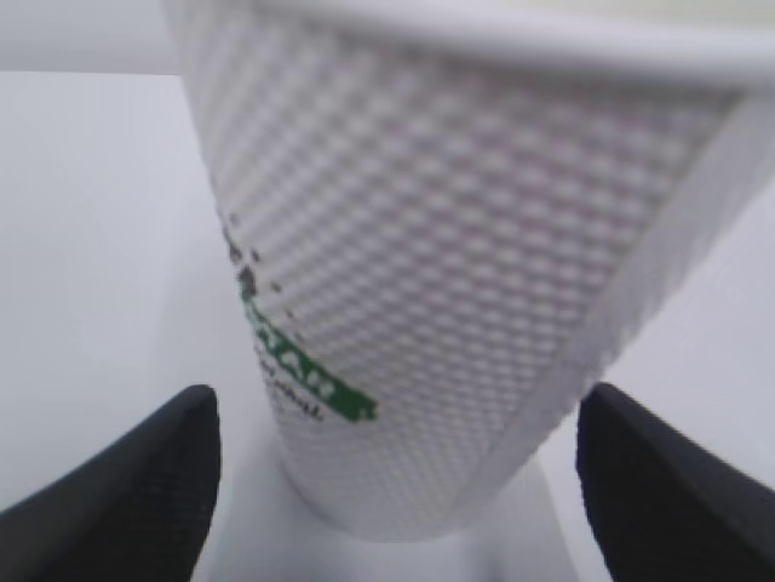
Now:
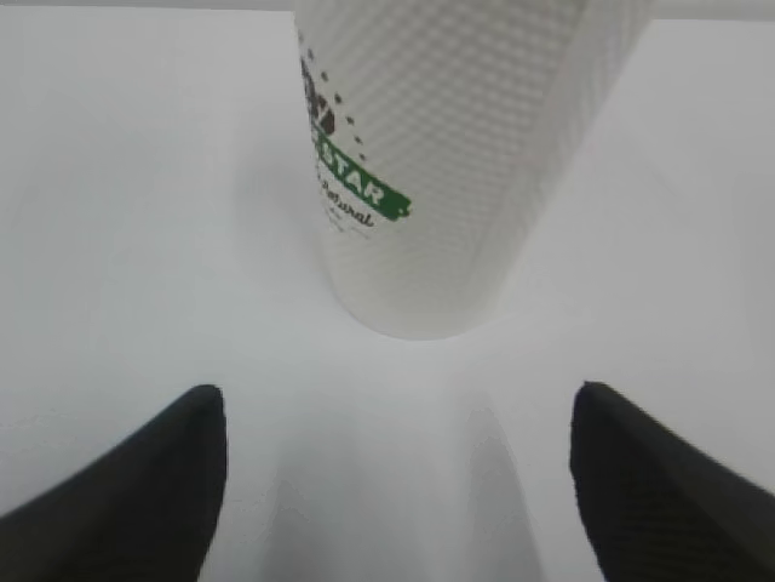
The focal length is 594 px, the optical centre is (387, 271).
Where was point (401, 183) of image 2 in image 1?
[361, 381]
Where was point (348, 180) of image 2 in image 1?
[283, 359]
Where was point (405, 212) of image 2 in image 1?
[369, 415]
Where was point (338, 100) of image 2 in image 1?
[257, 258]
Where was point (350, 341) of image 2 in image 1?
[298, 548]
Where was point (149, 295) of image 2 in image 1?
[21, 471]
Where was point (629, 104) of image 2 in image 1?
hidden
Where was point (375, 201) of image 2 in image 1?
[324, 395]
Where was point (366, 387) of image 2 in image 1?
out of view
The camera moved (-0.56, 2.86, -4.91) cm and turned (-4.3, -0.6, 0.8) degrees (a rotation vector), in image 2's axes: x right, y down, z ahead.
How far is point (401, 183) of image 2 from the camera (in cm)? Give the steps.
In image 1: (361, 381)
Lens distortion: small
With the camera's turn undone = (361, 381) rotated by (4.3, 0.6, -0.8) degrees = (369, 336)
Disparity in y = 336 - 183 = 153 px
Pixels from centre = 336 - 271 = 65 px
Depth = (focal length * move down - pixels from centre * move ahead) / disparity = (594 * 2.86 - 65 * (-4.91)) / 153 = (1698.84 - (-319.15)) / 153 = 2017.99 / 153 = 13.2 cm
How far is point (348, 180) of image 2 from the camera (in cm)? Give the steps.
In image 1: (283, 359)
Lens distortion: small
With the camera's turn undone = (283, 359) rotated by (4.3, 0.6, -0.8) degrees = (291, 315)
Disparity in y = 315 - 180 = 135 px
Pixels from centre = 315 - 271 = 44 px
Depth = (focal length * move down - pixels from centre * move ahead) / disparity = (594 * 2.86 - 44 * (-4.91)) / 135 = (1698.84 - (-216.04)) / 135 = 1914.88 / 135 = 14.2 cm
